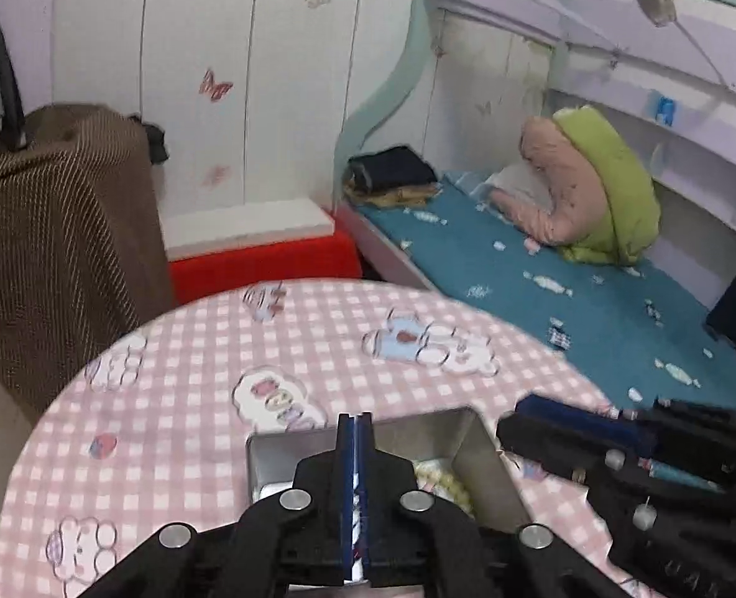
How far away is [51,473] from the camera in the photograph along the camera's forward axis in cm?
20.5

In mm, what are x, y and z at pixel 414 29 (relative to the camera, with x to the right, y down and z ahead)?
(201, -1126, 1306)

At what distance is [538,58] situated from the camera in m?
1.59

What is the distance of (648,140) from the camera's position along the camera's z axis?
1251 mm

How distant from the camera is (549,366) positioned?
0.38 metres

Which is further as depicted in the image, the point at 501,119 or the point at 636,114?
the point at 501,119

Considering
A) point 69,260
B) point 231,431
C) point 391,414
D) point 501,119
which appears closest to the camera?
point 231,431

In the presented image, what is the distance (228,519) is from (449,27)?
6.001ft

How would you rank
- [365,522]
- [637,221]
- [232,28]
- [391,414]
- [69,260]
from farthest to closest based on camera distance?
[637,221] → [232,28] → [69,260] → [391,414] → [365,522]

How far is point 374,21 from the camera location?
4.119 ft

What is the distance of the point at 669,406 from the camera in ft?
0.40

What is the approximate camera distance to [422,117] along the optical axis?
158.8 centimetres

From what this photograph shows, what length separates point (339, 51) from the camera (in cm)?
128.6

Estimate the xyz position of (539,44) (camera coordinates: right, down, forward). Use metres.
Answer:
(0.892, -1.343, 1.536)

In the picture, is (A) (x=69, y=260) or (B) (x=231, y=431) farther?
(A) (x=69, y=260)

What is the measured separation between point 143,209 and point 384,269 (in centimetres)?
80.1

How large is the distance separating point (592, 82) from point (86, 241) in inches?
83.85

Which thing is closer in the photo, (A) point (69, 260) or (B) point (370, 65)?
(A) point (69, 260)

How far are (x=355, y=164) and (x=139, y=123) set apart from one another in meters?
0.81

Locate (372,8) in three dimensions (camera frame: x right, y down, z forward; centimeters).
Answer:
(2.6, -116.8, 121.6)

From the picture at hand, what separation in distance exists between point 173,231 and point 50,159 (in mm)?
769

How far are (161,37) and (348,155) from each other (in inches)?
35.80

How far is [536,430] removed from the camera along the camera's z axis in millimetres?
123
